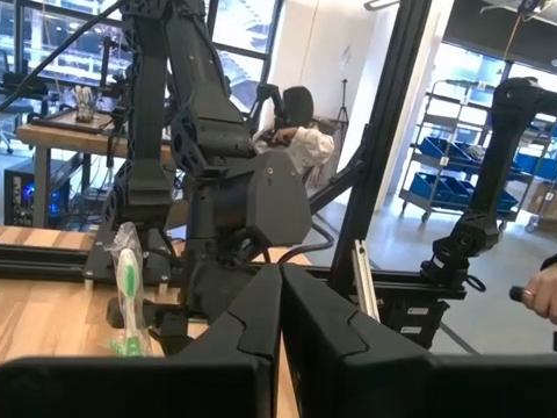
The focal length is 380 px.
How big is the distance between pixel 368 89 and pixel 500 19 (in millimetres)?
2085

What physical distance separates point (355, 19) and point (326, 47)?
44.2cm

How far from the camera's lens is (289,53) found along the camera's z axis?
4440 mm

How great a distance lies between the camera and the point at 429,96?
500.2 cm

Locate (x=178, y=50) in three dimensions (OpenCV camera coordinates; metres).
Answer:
(-0.107, -0.168, 0.391)

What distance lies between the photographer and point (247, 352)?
6.0 centimetres

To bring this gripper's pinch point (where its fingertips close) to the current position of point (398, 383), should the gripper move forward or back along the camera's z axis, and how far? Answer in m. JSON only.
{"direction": "back", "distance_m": 0.066}

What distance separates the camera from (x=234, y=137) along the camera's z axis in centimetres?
36.9

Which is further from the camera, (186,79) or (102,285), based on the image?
(102,285)

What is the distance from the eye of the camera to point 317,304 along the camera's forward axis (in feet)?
0.265

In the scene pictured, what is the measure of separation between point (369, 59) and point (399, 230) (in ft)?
6.701

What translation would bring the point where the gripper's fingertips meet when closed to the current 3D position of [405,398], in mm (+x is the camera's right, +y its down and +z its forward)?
(13, 1, -68)

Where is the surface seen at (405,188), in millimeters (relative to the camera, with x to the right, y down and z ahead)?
(1630, -262, 5005)

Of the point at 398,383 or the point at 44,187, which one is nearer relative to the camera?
the point at 398,383

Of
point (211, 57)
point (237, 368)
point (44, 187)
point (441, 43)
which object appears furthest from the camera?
point (441, 43)

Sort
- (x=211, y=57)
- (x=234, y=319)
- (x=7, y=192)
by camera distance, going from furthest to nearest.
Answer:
(x=7, y=192), (x=211, y=57), (x=234, y=319)

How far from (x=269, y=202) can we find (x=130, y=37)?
32.6cm

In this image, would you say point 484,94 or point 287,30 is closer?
point 287,30

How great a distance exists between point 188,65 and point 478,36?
580.5 cm

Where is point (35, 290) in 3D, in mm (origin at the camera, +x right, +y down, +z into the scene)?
(-334, 112, 486)

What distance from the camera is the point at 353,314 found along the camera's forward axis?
0.076 meters

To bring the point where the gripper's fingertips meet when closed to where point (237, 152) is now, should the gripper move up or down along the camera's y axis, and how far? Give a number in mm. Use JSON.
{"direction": "up", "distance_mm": 75}

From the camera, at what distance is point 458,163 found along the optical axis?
4.619 meters

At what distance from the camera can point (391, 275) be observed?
0.763m

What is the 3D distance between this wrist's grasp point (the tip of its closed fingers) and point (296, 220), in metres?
0.202

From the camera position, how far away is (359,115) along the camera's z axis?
4.677 meters

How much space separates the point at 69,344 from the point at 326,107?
453.1 cm
